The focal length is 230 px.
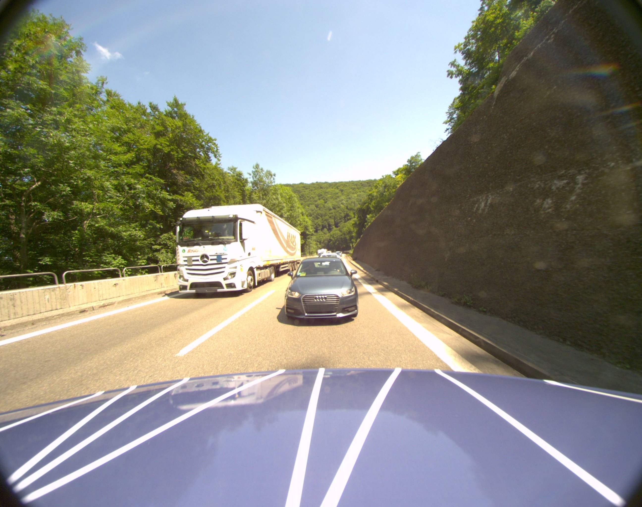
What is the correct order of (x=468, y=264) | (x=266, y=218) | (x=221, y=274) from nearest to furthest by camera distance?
(x=468, y=264) → (x=221, y=274) → (x=266, y=218)

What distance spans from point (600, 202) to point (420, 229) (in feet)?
20.4

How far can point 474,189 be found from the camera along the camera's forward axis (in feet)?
20.0

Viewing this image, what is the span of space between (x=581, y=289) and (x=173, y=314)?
8.97 metres

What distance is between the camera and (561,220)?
11.5 feet

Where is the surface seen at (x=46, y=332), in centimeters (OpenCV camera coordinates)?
(-660, 184, 540)

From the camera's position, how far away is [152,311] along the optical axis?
732 cm

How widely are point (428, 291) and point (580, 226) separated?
404 centimetres

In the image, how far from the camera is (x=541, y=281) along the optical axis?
3619mm

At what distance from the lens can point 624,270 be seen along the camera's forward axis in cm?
263

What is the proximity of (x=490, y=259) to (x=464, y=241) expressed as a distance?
123cm

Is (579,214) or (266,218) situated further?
(266,218)

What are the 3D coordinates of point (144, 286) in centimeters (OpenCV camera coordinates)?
(-770, 131, 978)

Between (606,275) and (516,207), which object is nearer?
(606,275)

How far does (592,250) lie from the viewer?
3011 mm

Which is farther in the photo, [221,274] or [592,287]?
[221,274]

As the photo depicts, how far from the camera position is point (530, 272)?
12.5 feet

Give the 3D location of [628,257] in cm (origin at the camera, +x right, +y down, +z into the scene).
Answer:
(354, 1, 261)

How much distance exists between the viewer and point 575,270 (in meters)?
3.12

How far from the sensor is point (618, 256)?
271 cm

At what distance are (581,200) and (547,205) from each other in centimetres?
54

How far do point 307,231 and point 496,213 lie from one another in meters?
60.6

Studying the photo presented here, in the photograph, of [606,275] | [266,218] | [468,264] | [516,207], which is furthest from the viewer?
[266,218]
